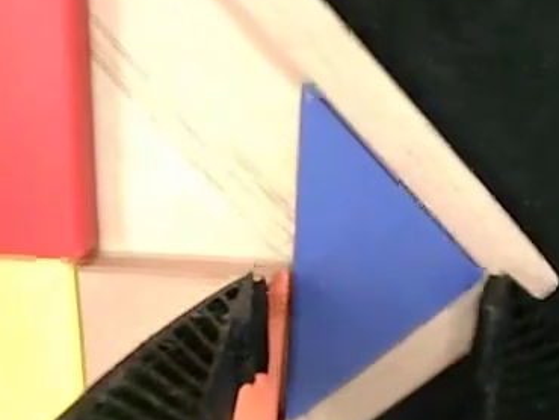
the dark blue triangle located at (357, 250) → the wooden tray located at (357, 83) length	3 cm.
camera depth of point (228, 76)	12 cm.
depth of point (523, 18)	12 cm.
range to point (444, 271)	13 cm.
